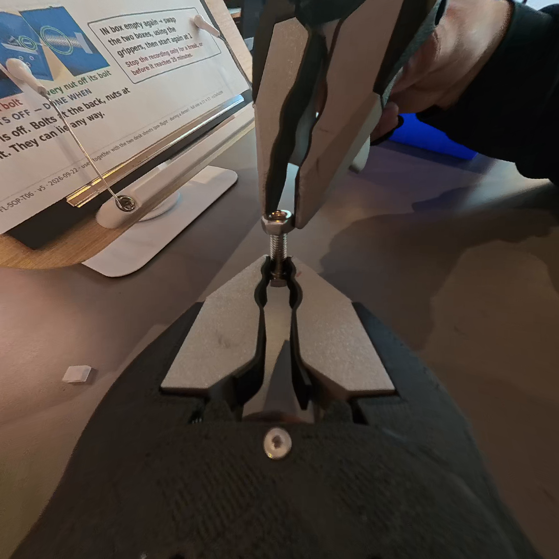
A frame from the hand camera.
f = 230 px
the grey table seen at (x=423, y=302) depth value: 20 cm
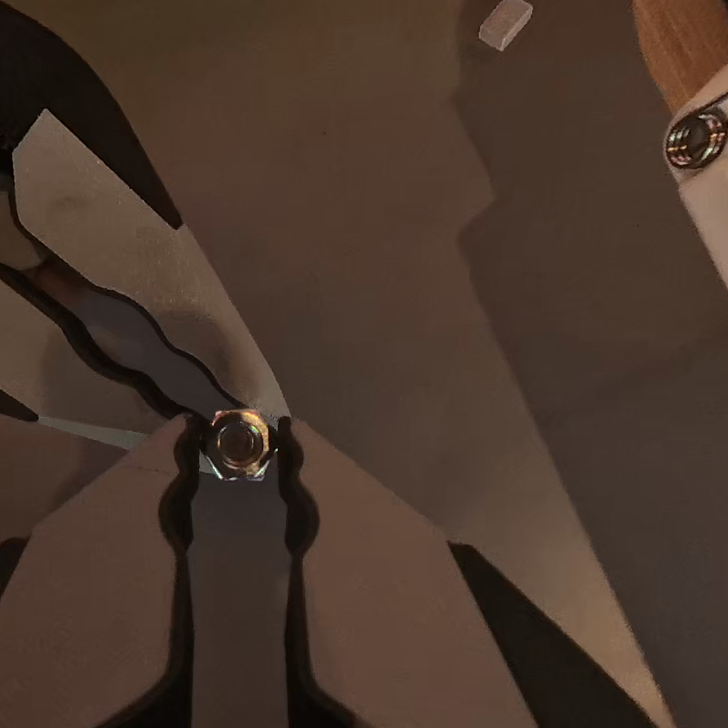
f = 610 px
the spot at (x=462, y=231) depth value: 25 cm
